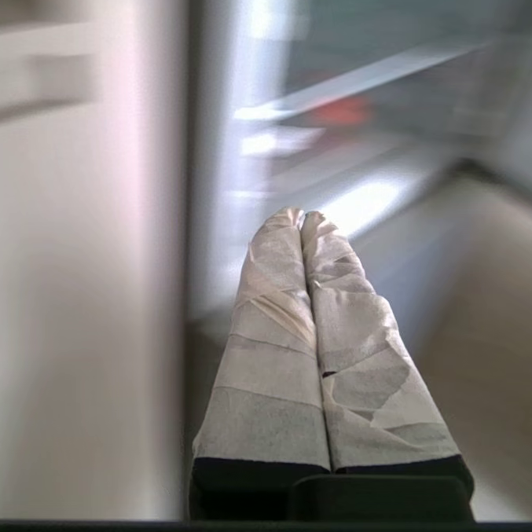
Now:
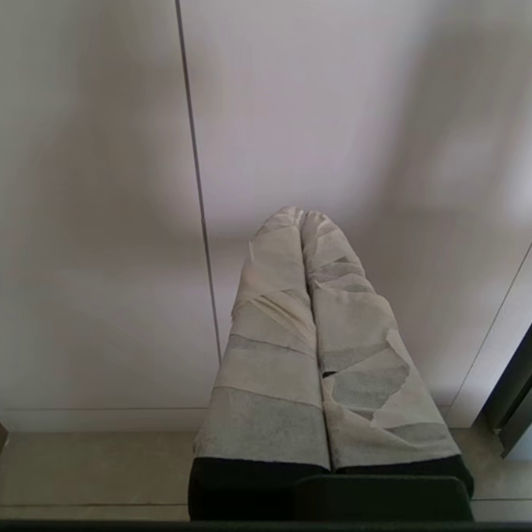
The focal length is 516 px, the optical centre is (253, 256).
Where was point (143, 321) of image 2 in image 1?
out of view
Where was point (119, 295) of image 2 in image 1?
out of view
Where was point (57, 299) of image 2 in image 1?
out of view
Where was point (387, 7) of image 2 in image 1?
[122, 264]
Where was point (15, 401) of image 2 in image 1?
out of view
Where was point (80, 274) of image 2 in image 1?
out of view
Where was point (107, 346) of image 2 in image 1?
out of view
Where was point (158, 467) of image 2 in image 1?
out of view
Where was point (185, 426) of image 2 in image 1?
out of view
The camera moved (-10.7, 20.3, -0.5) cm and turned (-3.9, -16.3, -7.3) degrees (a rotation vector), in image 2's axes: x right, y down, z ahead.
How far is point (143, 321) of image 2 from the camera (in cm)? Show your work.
In image 1: out of view, so can't triangulate
Estimated depth ≈ 81.4 cm
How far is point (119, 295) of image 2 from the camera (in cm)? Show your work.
In image 1: out of view, so can't triangulate
Estimated depth ≈ 76.7 cm
